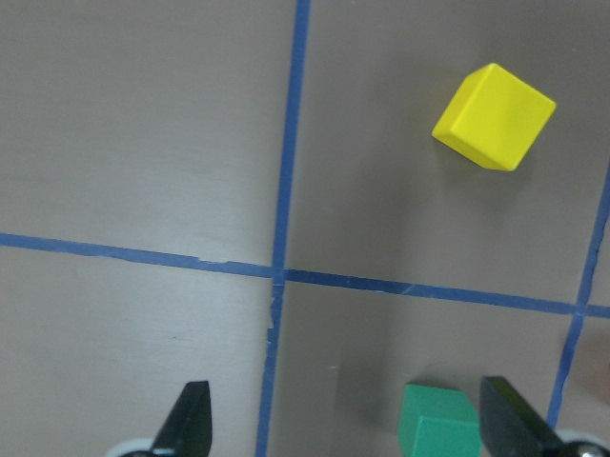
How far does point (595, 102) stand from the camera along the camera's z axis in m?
0.347

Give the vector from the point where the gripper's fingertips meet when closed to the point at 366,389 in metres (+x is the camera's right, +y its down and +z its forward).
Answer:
(0.039, 0.084, 0.227)

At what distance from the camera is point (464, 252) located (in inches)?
14.46

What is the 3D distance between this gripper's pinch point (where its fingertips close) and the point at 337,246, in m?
0.211

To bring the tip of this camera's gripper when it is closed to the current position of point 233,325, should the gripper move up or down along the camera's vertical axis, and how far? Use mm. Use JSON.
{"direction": "down", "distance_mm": 25}

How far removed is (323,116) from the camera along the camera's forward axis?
1.145ft

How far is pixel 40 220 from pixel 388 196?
287 millimetres

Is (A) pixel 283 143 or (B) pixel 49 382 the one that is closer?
(A) pixel 283 143

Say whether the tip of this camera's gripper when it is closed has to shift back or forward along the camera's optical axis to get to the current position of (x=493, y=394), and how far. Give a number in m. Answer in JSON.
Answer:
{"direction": "back", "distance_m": 0.026}

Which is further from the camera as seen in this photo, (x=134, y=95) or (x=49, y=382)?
(x=49, y=382)

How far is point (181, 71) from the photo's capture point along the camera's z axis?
13.52 inches

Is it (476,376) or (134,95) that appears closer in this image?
(134,95)

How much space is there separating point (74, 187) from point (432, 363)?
0.335 metres

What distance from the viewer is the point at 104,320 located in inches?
14.85

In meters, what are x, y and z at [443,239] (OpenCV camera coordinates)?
(0.111, 0.010, 0.365)

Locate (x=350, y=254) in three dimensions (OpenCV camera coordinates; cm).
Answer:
(3.4, 2.2, 36.8)

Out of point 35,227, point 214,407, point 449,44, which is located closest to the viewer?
point 449,44

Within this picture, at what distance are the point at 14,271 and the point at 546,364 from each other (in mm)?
463

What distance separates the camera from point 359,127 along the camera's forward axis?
350mm

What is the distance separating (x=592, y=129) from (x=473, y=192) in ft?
0.345

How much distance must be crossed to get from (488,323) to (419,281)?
0.232 feet

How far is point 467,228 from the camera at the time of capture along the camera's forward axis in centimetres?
36.4

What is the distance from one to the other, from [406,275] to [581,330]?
0.527 ft

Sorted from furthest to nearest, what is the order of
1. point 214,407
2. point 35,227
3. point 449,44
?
point 214,407 > point 35,227 > point 449,44

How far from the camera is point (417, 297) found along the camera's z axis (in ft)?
1.226

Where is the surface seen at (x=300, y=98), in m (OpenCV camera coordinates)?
(-0.007, -0.102, 0.347)

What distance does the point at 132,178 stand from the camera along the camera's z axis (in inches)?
14.07
